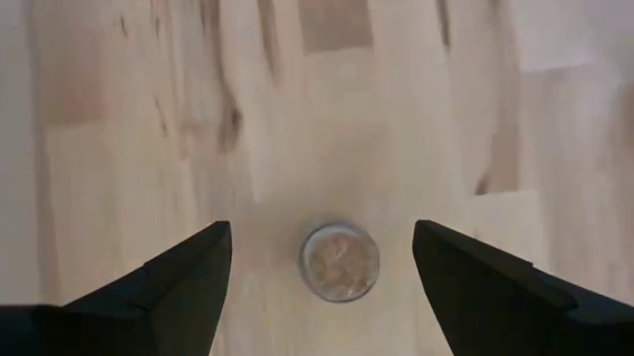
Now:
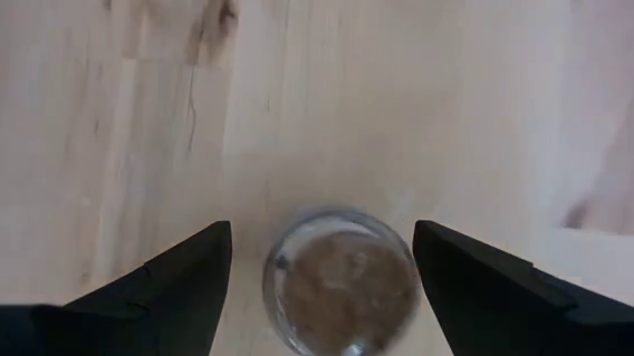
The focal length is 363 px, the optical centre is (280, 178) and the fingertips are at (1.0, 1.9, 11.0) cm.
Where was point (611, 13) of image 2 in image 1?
[472, 63]
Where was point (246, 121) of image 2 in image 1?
[264, 178]
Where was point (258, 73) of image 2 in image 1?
[264, 147]
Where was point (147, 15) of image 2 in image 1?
[189, 133]
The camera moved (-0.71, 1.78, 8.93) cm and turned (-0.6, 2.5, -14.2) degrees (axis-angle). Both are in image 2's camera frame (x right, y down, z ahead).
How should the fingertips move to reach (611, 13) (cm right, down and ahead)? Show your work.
Same point in image 1: (472, 63)
Lens distortion: small
Without the rotation = (472, 63) rotated by (0.6, -2.5, 14.2) degrees = (475, 109)
Shift in x = 475 - 611 = -136 px
Pixels from centre = 475 - 280 = 195 px
Depth = (focal length * move right - pixels from centre * move ahead) / shift = (363 * (-0.71) - 195 * 8.93) / (-136) = (-257.73 - 1741.35) / (-136) = -1999.08 / (-136) = 14.7 cm
Right of the camera = (x - centre x) * depth / focal length = (611 - 280) * 14.7 / 363 = 13.4 cm
Down from the camera = (y - centre y) * depth / focal length = (13 - 178) * 14.7 / 363 = -6.7 cm
Offset = (right, down, depth) - fingertips = (13.4, -6.7, 14.7) - (1.0, 1.9, 11.0) = (12.4, -8.6, 3.7) cm
Would the fingertips close on that exact spot? no
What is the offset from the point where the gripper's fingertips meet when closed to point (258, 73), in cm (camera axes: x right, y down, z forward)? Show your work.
Same point in image 1: (264, 147)
Lens distortion: small
Without the rotation = (264, 147) rotated by (0.6, -2.5, 14.2) degrees = (257, 138)
Shift in y = 138 - 73 = 65 px
Pixels from centre = 138 - 178 = -40 px
Depth = (focal length * move down - pixels from centre * move ahead) / shift = (363 * 1.78 - (-40) * 8.93) / 65 = (646.14 - (-357.2)) / 65 = 1003.34 / 65 = 15.4 cm
Right of the camera = (x - centre x) * depth / focal length = (258 - 280) * 15.4 / 363 = -0.9 cm
Down from the camera = (y - centre y) * depth / focal length = (73 - 178) * 15.4 / 363 = -4.5 cm
Offset = (right, down, depth) - fingertips = (-0.9, -4.5, 15.4) - (1.0, 1.9, 11.0) = (-1.9, -6.4, 4.4) cm
Would the fingertips close on that exact spot? no
